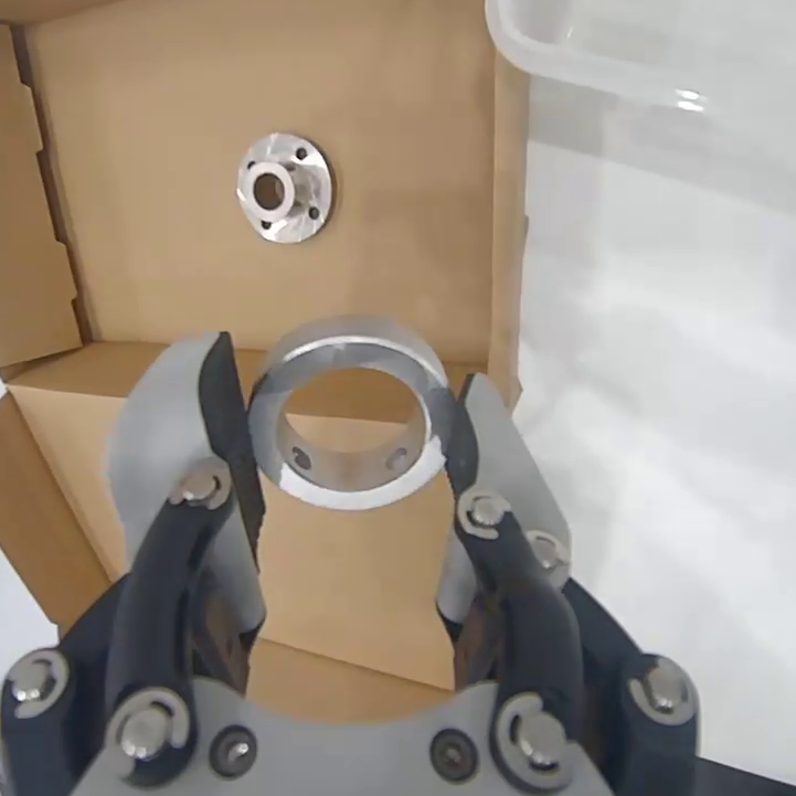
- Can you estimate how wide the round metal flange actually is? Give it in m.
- 0.051 m
